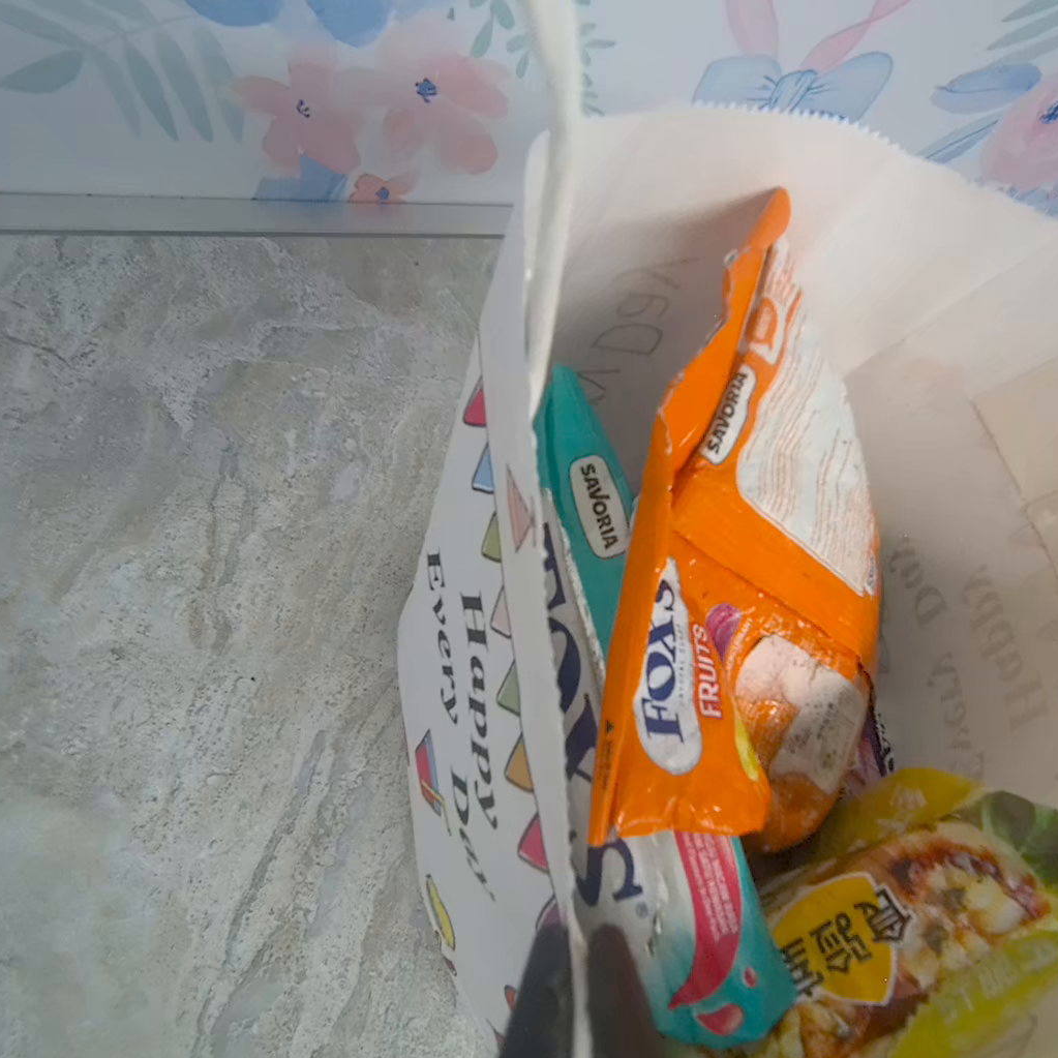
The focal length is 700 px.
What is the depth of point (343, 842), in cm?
31.6
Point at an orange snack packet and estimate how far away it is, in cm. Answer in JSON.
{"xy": [747, 600], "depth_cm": 16.8}
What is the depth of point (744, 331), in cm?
15.5
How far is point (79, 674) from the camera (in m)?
0.304
